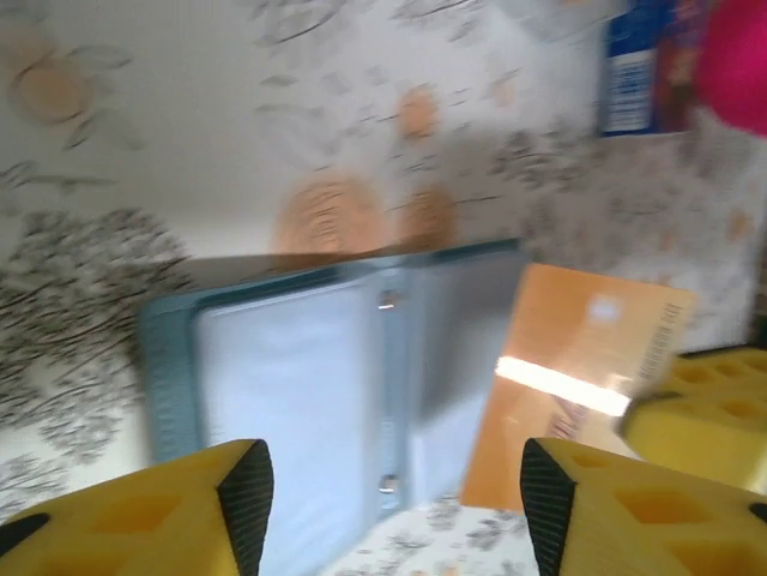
Which direction, right or left, would the pink plush doll at (731, 75) travel in this view if relocated farther from the gripper on the same side?
A. left
B. right
B.
In 'from the camera, the thin orange rectangular card at (592, 341) is on the ___ of the pink plush doll at (731, 75)', which option is incorrect, right or left?
A. left
B. right
B.
Suppose someone insists the pink plush doll at (731, 75) is not closer to the camera than the thin orange rectangular card at (592, 341). Are they right or wrong?
A. wrong
B. right
B.
Scanning sideways across the image, starting from which edge, right or left, would the thin orange rectangular card at (592, 341) turn up sooner?
A. right
B. left
A.
Making a collage where they overlap and the real depth order is kept, which of the pink plush doll at (731, 75) or the thin orange rectangular card at (592, 341) goes in front?
A. the thin orange rectangular card
B. the pink plush doll
A.
